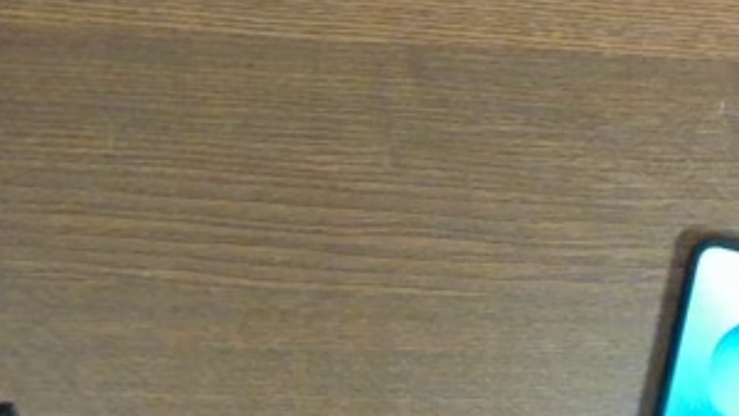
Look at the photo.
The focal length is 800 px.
measured depth of the spot at pixel (183, 112):
0.334 m
camera range to the spot at pixel (286, 87):
0.336 m
sensor-to-spot at pixel (488, 158) distance:
0.340 m
range to the spot at pixel (560, 377):
0.343 m
viewer distance to the spot at pixel (321, 180):
0.337 m
the spot at pixel (570, 289) depth:
0.343 m
